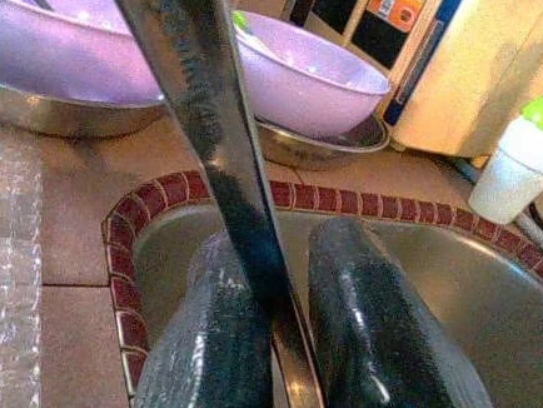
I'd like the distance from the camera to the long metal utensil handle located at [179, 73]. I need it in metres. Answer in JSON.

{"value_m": 0.054}

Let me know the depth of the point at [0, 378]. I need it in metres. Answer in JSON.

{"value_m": 0.146}

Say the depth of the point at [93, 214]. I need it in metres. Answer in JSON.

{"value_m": 0.232}

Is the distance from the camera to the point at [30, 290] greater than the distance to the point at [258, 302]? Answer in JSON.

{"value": true}

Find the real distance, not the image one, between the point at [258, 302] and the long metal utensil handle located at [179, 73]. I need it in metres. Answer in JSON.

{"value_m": 0.035}

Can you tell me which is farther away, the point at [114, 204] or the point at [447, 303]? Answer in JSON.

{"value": "point at [447, 303]"}

